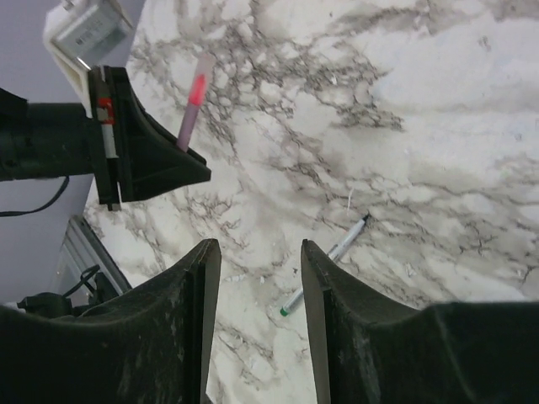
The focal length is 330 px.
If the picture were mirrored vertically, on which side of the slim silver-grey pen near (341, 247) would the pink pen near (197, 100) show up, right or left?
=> Left
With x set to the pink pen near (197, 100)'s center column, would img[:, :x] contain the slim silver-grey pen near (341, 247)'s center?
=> No
